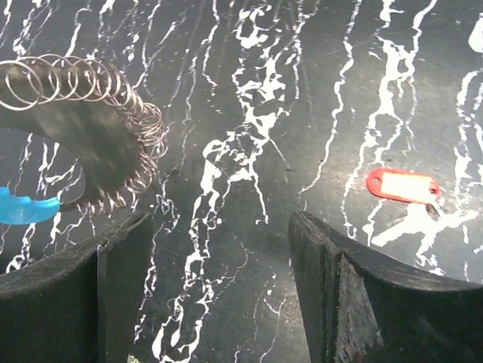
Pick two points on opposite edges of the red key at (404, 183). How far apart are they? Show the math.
Actual size ≈ 2.3 cm
Edge pixels: (400, 201), (408, 171)
Size in pixels = √((408 - 400)² + (201 - 171)²) = 31 px
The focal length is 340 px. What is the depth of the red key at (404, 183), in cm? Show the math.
Distance from the camera = focal length × actual size / size in pixels = 340 × 2.3 / 31 = 25.2 cm
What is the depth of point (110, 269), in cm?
9.2
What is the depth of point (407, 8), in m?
0.274
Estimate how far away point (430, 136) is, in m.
0.253
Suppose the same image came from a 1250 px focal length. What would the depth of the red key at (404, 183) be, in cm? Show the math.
Distance from the camera = focal length × actual size / size in pixels = 1250 × 2.3 / 31 = 92.7 cm
